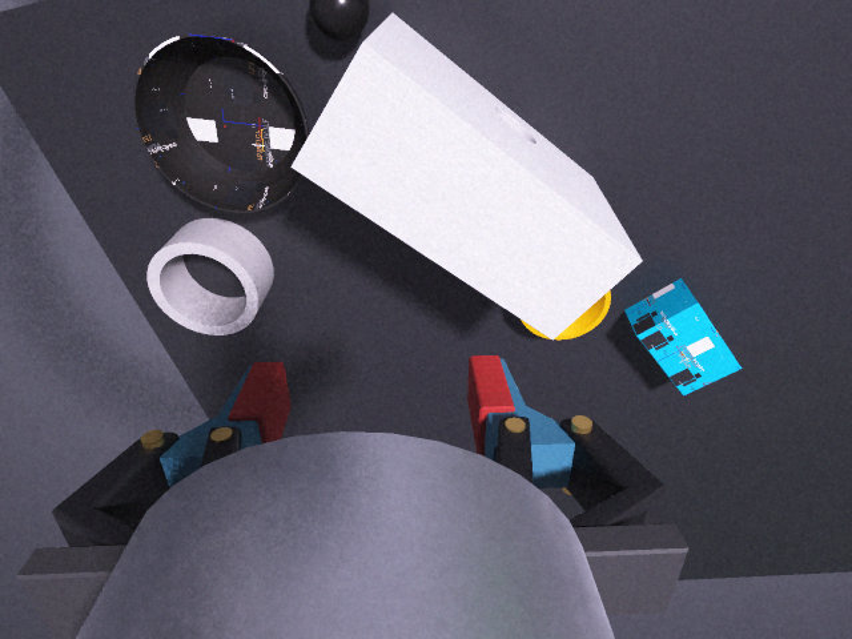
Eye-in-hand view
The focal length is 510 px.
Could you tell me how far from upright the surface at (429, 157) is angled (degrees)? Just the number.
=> 90
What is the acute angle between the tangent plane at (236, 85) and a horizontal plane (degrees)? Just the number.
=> 0
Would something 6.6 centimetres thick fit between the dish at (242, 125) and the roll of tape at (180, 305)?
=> no
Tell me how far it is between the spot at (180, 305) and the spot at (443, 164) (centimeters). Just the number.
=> 31.5
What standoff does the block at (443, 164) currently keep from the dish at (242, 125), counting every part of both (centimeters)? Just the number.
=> 1.6
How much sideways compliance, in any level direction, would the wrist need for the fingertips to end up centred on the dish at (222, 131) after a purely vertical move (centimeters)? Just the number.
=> 15.0
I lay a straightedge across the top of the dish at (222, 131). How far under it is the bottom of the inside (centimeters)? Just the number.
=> 3.9
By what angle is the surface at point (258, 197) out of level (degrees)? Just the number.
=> 68
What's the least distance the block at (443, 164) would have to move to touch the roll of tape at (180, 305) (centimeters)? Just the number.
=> 14.5
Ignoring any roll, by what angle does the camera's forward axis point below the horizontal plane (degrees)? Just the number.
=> 54
